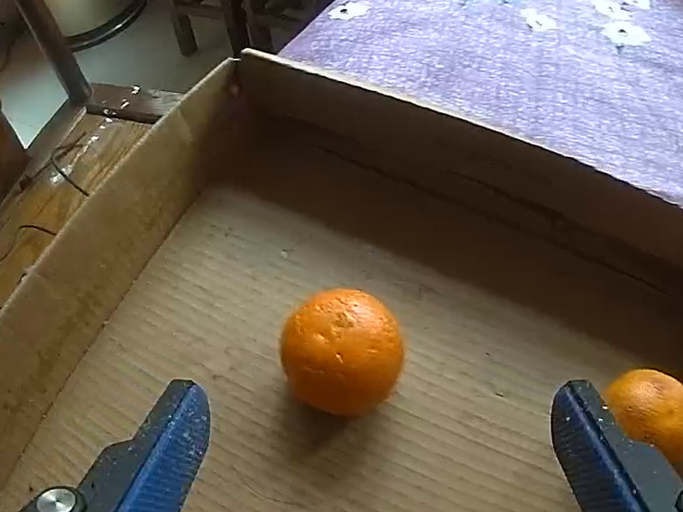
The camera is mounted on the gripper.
Q: If the photo were cut along a vertical line running between the larger at (341,350) and the purple flowered bedcover at (610,11), which piece would hold the larger at (341,350), the left or right one?
A: Left.
Q: Would pushing the larger at (341,350) away from the purple flowered bedcover at (610,11) send it rightward in this image?
A: No.
Q: If a crop mistakenly cut the part of the shallow brown cardboard tray at (474,135) out of the photo, which half was kept, left or right?
A: Left.
